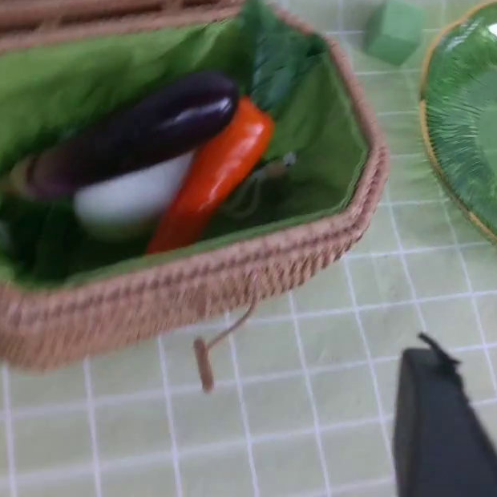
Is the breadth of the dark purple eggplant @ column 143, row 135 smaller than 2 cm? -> no
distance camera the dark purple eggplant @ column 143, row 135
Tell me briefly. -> The distance between the lens and the dark purple eggplant @ column 143, row 135 is 39.6 cm.
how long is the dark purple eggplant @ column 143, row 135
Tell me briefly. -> The actual length of the dark purple eggplant @ column 143, row 135 is close to 14.5 cm.
